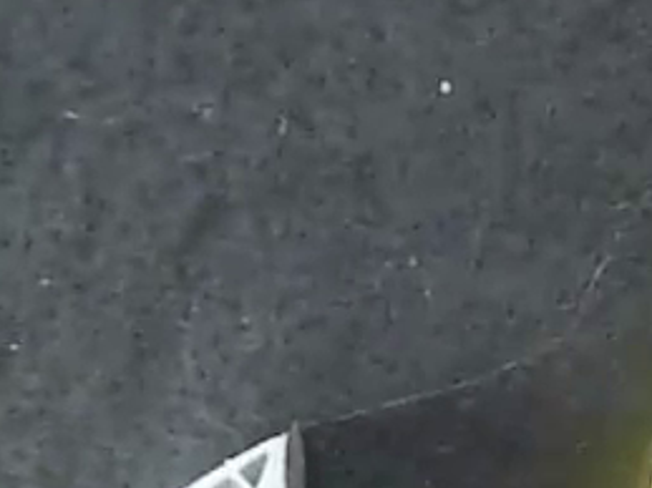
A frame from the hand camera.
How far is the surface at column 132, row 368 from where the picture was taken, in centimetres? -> ~11.8cm
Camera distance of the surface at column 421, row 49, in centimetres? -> ~11.5cm
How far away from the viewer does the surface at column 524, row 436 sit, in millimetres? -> ~119mm
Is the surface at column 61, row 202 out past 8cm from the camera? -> yes
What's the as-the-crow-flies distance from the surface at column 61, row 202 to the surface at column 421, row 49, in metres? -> ~0.039m
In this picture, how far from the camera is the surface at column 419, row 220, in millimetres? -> ~117mm
